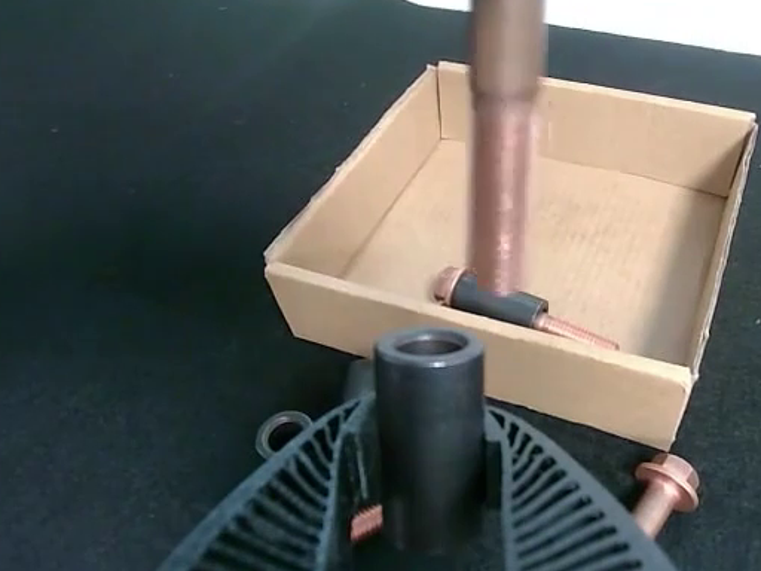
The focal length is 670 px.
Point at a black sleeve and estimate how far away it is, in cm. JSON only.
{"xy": [428, 457], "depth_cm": 11.5}
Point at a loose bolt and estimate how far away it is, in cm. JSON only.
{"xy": [662, 488], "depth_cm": 21.4}
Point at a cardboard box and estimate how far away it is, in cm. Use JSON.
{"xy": [351, 315], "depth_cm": 24.0}
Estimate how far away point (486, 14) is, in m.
0.078
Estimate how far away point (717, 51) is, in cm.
39.4
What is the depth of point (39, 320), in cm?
29.6
